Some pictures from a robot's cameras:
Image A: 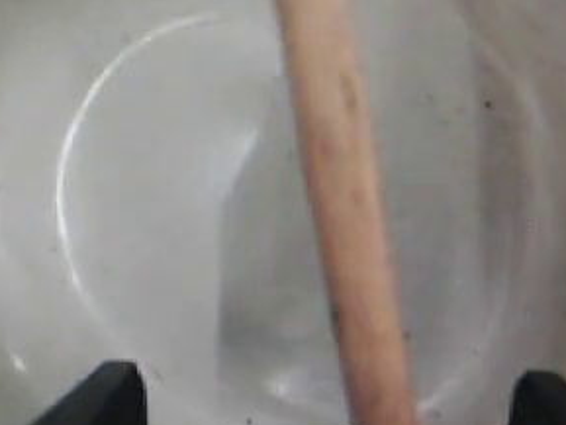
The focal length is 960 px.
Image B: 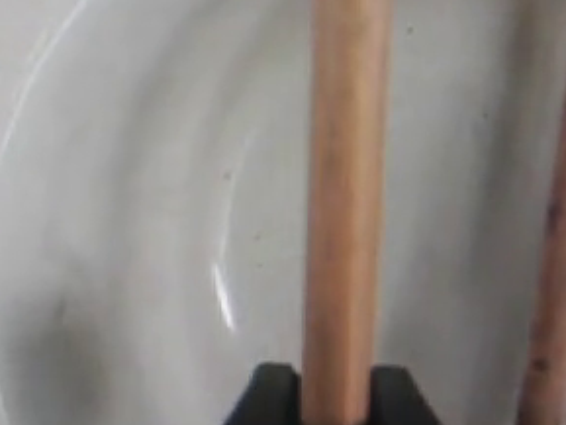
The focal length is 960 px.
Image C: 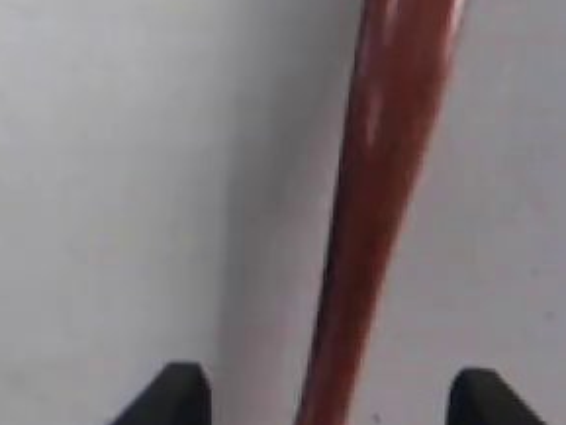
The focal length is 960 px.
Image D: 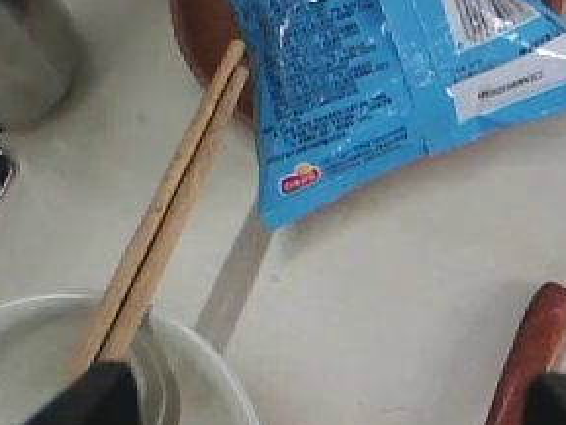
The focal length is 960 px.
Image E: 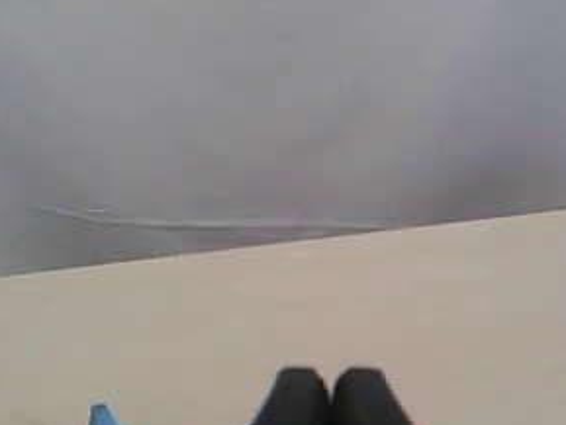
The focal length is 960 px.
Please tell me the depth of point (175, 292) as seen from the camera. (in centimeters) 67.6
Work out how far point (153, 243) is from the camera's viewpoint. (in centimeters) 101.6
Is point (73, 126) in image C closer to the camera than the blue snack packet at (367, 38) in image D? yes
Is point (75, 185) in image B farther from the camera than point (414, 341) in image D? no
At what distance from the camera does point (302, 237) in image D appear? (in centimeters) 35.4
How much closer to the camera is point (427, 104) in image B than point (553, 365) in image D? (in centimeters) 16.2
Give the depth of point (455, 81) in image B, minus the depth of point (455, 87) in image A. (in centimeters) 3.9
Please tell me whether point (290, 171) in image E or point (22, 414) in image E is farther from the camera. point (290, 171) in image E
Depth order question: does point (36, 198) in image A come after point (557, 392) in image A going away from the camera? yes
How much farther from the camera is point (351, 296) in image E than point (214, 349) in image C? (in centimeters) 46.2
